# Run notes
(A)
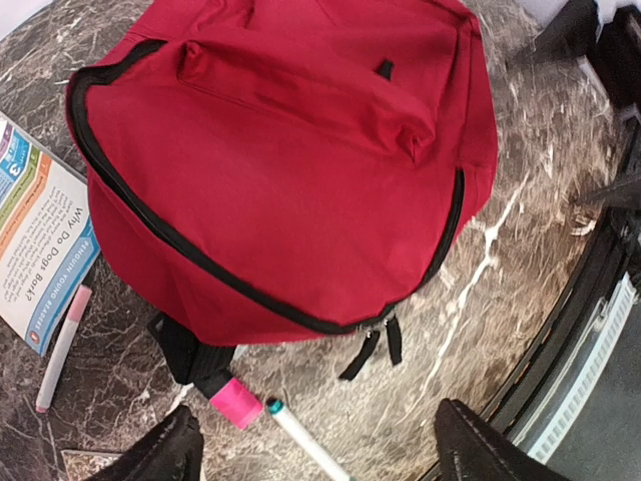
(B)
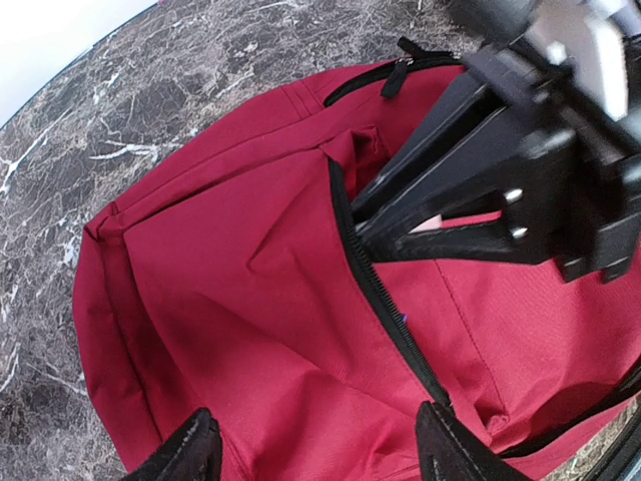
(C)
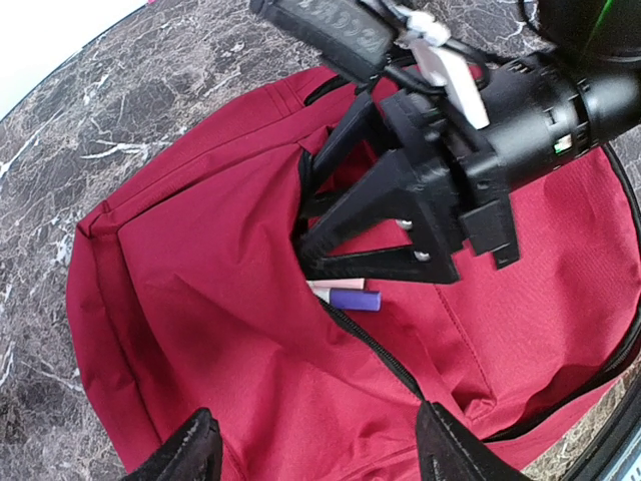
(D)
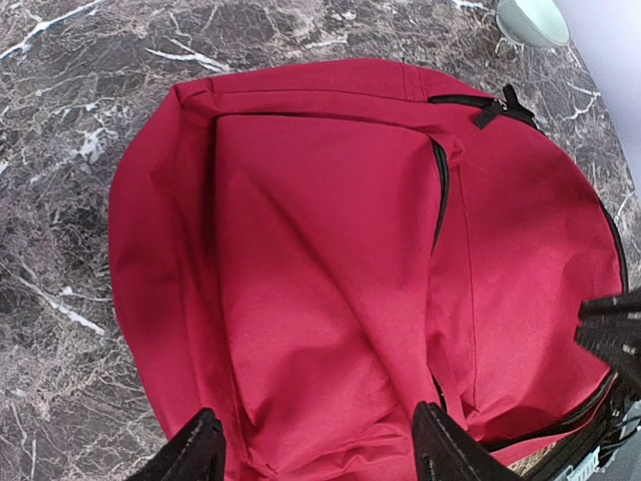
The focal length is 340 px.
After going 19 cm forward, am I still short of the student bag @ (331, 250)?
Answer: No.
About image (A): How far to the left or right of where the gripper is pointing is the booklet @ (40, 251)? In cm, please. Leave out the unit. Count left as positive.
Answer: +23.5
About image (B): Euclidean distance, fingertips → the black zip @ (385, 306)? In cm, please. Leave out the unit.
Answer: 6.9
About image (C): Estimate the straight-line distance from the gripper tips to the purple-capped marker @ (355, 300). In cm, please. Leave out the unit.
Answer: 10.8
